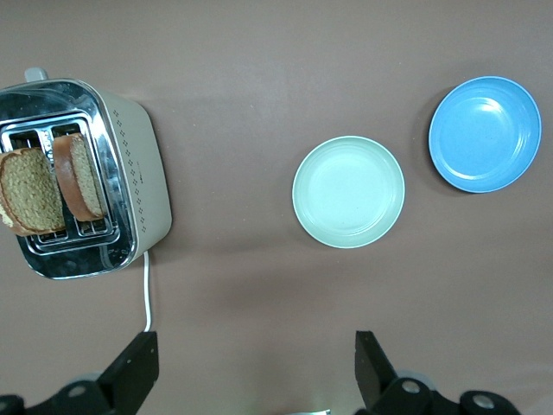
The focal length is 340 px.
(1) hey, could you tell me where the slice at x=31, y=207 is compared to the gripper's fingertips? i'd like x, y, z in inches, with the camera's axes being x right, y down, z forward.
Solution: (-11.3, -2.6, 9.3)
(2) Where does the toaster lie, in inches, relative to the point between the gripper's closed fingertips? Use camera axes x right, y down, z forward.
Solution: (-10.9, -7.2, 9.2)
